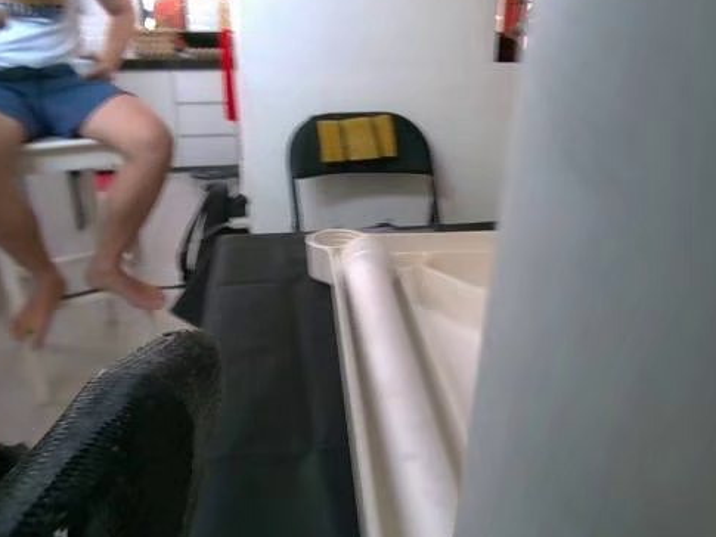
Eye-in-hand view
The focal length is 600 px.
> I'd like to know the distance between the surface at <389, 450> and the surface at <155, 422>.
256mm.
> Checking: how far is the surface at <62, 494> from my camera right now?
62mm.
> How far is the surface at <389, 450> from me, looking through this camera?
316mm.
